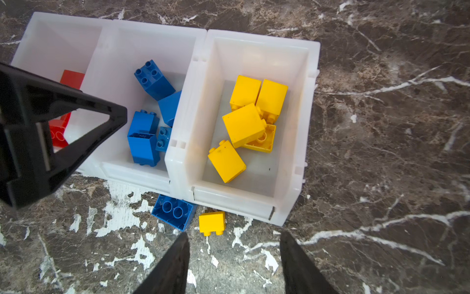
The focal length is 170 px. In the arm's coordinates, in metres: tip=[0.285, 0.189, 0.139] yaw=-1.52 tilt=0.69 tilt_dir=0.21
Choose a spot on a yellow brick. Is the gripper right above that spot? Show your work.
Yellow brick: pixel (245, 126)
Spot straight below the gripper: (242, 213)
Offset right in the picture ~ 0.006 m
Offset up in the picture ~ 0.087 m
Picture right, in the arm's axes = (cos(yaw), sin(yaw)) = (cos(-1.52), sin(-1.52)) = (0.051, -0.999)
Picture up, in the arm's axes = (-sin(yaw), cos(yaw)) = (0.999, 0.051)
Move = offset right * picture right + offset up * picture up = 0.006 * (0.051, -0.999) + 0.087 * (0.999, 0.051) = (0.087, -0.002) m
Goal = tip + move = (0.285, 0.189) + (0.087, -0.002) = (0.372, 0.187) m
Distance to move = sqrt(0.087**2 + (-0.002)**2) = 0.087 m
Lined up (within 0.02 m)? 0.087 >= 0.02, so no
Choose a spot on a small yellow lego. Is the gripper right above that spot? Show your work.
Small yellow lego: pixel (273, 92)
Spot straight below the gripper: (242, 213)
Offset right in the picture ~ 0.041 m
Offset up in the picture ~ 0.135 m
Picture right, in the arm's axes = (cos(yaw), sin(yaw)) = (cos(-1.52), sin(-1.52)) = (0.051, -0.999)
Picture up, in the arm's axes = (-sin(yaw), cos(yaw)) = (0.999, 0.051)
Move = offset right * picture right + offset up * picture up = 0.041 * (0.051, -0.999) + 0.135 * (0.999, 0.051) = (0.137, -0.034) m
Goal = tip + move = (0.285, 0.189) + (0.137, -0.034) = (0.422, 0.155) m
Distance to move = sqrt(0.137**2 + (-0.034)**2) = 0.141 m
Lined up (within 0.02 m)? 0.141 >= 0.02, so no
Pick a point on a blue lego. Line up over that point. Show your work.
Blue lego: pixel (152, 80)
Spot straight below the gripper: (242, 213)
Offset right in the picture ~ -0.117 m
Offset up in the picture ~ 0.157 m
Picture right, in the arm's axes = (cos(yaw), sin(yaw)) = (cos(-1.52), sin(-1.52)) = (0.051, -0.999)
Picture up, in the arm's axes = (-sin(yaw), cos(yaw)) = (0.999, 0.051)
Move = offset right * picture right + offset up * picture up = -0.117 * (0.051, -0.999) + 0.157 * (0.999, 0.051) = (0.151, 0.125) m
Goal = tip + move = (0.285, 0.189) + (0.151, 0.125) = (0.436, 0.314) m
Distance to move = sqrt(0.151**2 + 0.125**2) = 0.196 m
Already lined up (within 0.02 m)? 0.196 >= 0.02, so no
